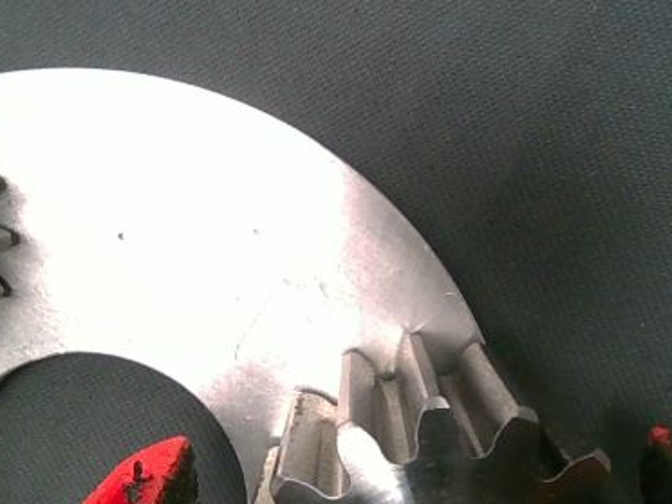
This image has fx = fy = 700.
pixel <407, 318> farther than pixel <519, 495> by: 3.0 centimeters
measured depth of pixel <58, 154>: 10.8 centimeters
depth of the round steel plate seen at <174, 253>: 10.9 centimeters
